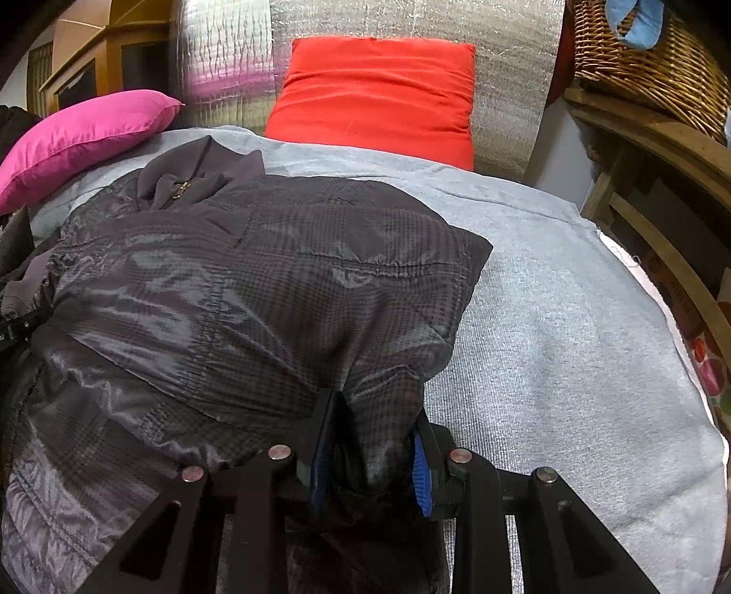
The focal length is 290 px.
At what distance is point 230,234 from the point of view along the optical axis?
6.64 inches

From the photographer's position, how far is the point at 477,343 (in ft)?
0.53

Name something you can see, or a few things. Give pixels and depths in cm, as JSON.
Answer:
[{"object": "red cushion", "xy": [376, 93], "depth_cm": 44.6}, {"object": "grey bedsheet", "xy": [575, 320], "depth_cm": 18.2}]

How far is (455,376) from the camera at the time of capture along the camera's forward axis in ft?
0.47

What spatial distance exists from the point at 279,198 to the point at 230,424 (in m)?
0.19

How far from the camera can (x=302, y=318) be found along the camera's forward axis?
0.445 feet

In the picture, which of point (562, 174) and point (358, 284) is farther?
point (562, 174)

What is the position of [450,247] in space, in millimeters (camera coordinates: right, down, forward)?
(49, -29, 161)

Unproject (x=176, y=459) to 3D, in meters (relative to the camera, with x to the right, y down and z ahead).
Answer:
(-0.077, 0.064, 0.086)

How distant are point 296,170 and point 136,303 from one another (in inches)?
10.96

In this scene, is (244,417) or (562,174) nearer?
(244,417)

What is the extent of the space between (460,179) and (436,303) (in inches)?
12.03

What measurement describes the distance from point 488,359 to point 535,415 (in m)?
0.04

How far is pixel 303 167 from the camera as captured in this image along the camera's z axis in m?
0.35

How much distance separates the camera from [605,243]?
31.7 centimetres

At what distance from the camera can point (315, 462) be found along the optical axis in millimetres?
75

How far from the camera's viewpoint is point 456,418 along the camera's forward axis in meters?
0.13

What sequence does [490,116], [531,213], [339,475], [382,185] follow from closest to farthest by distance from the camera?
[339,475] → [382,185] → [531,213] → [490,116]
